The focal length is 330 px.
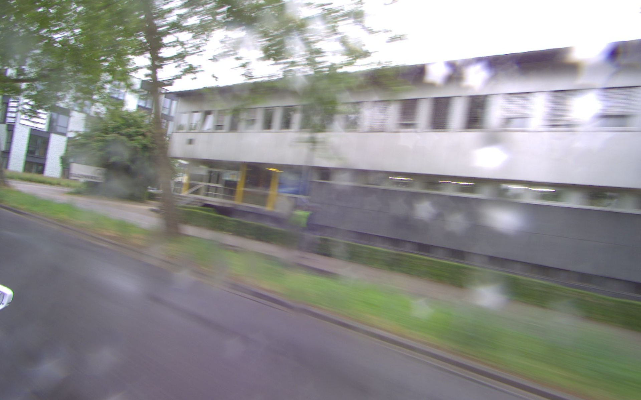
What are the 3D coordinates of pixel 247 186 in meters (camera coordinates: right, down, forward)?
(-5.33, -1.53, 23.73)

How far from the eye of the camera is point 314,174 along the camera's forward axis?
1885 centimetres

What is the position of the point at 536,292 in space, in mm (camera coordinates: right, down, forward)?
(5566, 2093, 8547)

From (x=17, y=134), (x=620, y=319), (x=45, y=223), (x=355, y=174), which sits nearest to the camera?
(x=620, y=319)

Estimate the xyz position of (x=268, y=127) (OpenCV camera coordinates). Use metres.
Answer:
(-3.79, -5.50, 23.16)

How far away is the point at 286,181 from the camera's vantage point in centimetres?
2030

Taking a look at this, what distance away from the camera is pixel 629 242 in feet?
37.3

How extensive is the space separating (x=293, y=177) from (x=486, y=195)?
10.7 meters

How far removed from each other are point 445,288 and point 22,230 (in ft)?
34.9

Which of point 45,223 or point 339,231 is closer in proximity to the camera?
point 45,223

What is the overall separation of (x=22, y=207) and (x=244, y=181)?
40.5ft

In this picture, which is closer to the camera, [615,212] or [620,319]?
[620,319]

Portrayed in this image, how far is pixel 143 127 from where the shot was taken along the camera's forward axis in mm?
29187

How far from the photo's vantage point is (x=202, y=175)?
25081 millimetres

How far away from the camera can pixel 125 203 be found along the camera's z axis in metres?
23.4

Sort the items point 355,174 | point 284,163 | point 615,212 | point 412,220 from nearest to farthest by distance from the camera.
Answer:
point 615,212 < point 412,220 < point 355,174 < point 284,163

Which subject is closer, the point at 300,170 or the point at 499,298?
the point at 499,298

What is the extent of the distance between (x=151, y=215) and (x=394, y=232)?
42.9 feet

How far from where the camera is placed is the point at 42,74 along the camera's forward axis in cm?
1777

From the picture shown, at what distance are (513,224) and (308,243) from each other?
8.55 meters

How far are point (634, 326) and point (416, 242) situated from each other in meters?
8.43

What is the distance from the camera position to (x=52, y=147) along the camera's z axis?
46082mm

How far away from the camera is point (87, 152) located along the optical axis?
1148 inches
